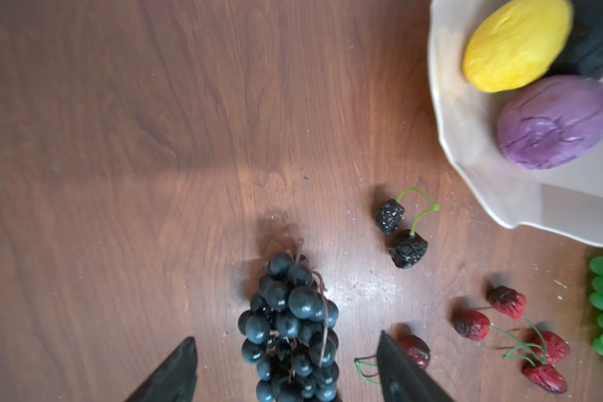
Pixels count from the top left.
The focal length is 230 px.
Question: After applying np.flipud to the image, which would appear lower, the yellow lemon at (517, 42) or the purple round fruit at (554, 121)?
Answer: The yellow lemon

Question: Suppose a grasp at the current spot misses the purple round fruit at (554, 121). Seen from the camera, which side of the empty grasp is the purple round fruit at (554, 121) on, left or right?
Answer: Right

